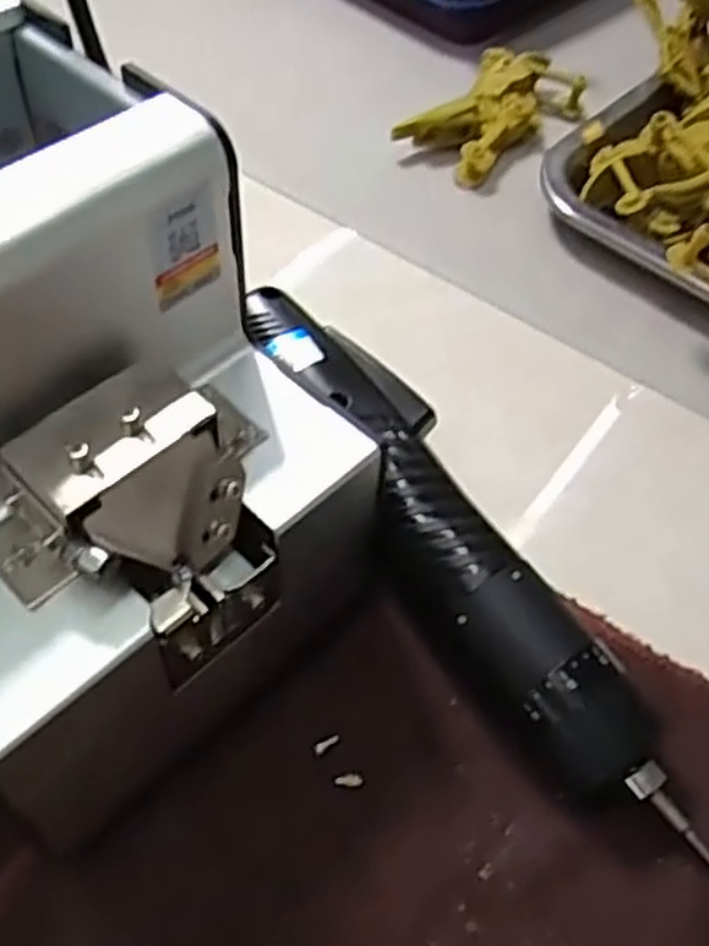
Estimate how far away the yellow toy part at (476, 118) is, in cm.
45.0
